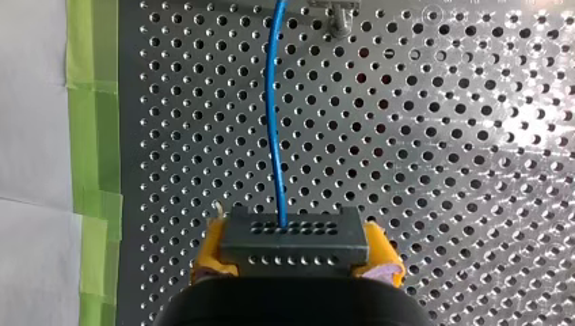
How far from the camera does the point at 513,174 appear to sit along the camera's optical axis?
33.3 cm

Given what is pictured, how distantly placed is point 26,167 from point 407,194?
36.0cm

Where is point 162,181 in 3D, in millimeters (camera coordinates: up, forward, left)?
(-6, 379, 118)

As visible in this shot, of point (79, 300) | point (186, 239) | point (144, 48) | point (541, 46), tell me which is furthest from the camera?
point (79, 300)

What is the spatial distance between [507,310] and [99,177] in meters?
0.39

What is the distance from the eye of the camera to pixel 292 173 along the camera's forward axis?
359 mm

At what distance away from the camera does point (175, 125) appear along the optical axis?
367 millimetres

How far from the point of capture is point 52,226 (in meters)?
0.41

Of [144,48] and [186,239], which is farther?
[186,239]

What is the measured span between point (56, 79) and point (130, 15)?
9.4cm

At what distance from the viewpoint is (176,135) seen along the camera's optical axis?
0.37m

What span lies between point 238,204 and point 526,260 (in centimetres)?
25.2

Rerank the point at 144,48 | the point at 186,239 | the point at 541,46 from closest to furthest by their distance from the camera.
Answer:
the point at 541,46 → the point at 144,48 → the point at 186,239

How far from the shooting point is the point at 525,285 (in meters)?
0.35

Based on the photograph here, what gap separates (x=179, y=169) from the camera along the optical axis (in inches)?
14.72

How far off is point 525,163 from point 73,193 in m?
0.41

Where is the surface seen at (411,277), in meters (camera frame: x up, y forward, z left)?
(-0.091, 0.360, -0.108)

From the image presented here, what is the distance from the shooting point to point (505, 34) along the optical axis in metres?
0.32

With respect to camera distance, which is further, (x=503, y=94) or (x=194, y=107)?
(x=194, y=107)

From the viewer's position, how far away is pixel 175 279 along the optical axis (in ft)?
1.31

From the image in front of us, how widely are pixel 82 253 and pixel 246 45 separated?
0.26 m

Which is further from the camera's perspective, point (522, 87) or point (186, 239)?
point (186, 239)

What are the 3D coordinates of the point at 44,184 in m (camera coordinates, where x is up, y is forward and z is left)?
(-0.009, 0.398, 0.238)
